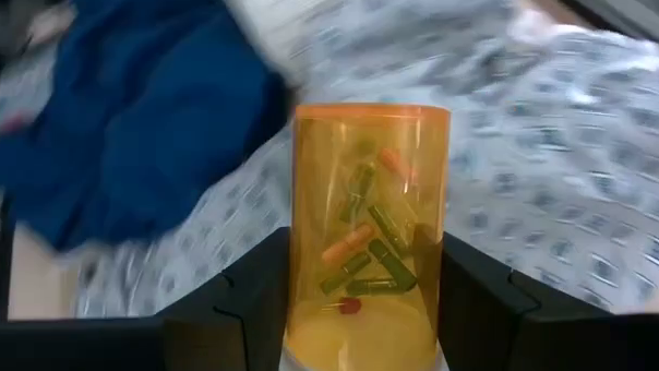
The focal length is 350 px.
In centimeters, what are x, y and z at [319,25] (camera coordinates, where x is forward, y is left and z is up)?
(26.5, 0.8, 11.9)

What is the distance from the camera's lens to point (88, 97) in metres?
0.392

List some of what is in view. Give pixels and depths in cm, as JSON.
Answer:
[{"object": "orange pill bottle", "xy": [370, 231], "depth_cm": 8.5}]

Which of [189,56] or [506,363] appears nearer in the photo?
[506,363]

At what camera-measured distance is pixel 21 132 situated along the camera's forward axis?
0.455 metres

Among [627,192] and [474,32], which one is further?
[474,32]

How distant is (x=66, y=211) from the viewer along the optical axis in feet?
1.310

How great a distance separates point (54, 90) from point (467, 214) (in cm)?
45.7

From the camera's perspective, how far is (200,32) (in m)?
0.389

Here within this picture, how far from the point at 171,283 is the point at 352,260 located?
290 mm

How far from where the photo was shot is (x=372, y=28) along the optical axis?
256 mm

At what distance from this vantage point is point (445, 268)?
8.4 cm

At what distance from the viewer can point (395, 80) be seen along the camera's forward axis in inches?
10.61

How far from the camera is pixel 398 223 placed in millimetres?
87

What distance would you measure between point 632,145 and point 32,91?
2.205ft

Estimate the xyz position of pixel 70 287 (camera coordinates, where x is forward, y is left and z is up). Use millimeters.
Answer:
(390, 288, -113)

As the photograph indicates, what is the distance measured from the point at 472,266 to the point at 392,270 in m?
0.019

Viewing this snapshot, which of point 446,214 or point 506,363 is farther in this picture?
point 446,214
